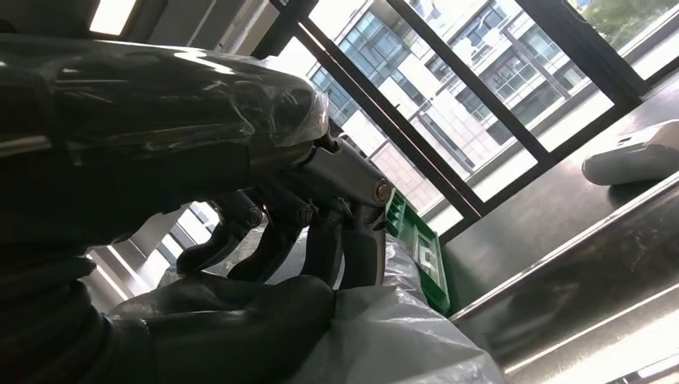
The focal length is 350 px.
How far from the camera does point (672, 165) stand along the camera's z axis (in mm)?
216

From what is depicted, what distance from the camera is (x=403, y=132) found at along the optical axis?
1964 mm

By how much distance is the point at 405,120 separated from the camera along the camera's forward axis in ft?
6.415

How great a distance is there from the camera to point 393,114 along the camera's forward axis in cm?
196.4
